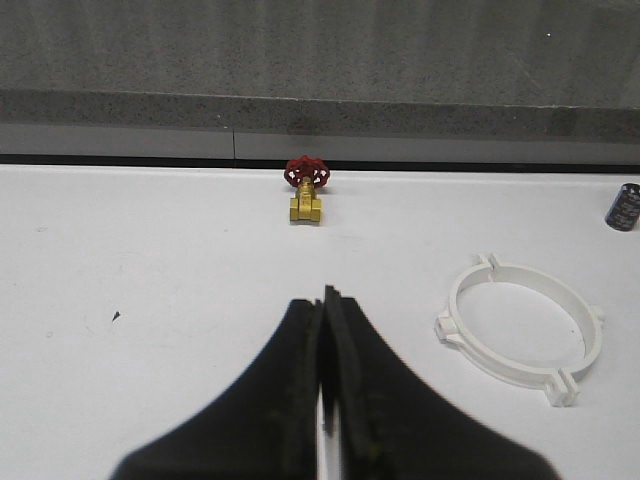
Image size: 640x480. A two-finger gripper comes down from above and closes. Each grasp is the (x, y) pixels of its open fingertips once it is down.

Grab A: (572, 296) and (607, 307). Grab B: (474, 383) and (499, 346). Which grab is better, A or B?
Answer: B

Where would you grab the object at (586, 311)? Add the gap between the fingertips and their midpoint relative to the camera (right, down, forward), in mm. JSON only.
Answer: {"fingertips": [[570, 347], [609, 365]], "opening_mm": 31, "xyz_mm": [225, 116, 414]}

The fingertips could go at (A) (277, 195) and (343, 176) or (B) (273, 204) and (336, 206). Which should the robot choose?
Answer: B

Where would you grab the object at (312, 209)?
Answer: [[279, 200], [337, 209]]

